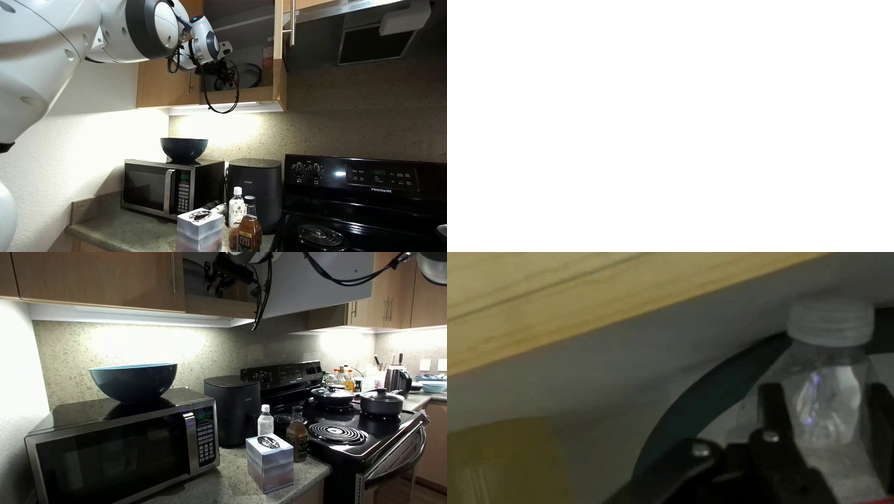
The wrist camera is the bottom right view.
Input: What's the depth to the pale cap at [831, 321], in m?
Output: 0.159 metres
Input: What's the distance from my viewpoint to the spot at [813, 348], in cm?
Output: 16.4 centimetres
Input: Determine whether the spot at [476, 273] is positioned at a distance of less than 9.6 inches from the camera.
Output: yes
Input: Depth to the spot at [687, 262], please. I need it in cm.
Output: 13.5 centimetres
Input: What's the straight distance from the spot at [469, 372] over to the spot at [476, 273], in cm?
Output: 3.0 centimetres
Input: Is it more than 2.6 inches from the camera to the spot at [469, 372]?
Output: yes
